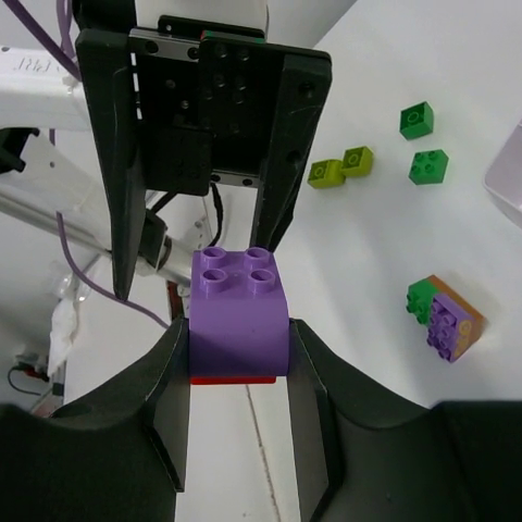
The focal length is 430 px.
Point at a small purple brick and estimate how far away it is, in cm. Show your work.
Position in the image: (239, 315)
Endpoints: (189, 312), (287, 312)
Size in pixels = 287 - 189 = 98 px
Real size ≈ 3.1 cm
Distance = focal length * real size / size in pixels = 430 * 3.1 / 98 = 13.6 cm
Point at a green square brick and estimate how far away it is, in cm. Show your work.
Position in the image: (419, 116)
Endpoints: (400, 127), (432, 115)
Size in pixels = sqrt((432 - 400)^2 + (127 - 115)^2) = 34 px
Real size ≈ 3.7 cm
Distance = focal length * real size / size in pixels = 430 * 3.7 / 34 = 46.8 cm
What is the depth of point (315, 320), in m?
0.52
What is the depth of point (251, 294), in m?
0.14
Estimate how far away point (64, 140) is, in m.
0.88
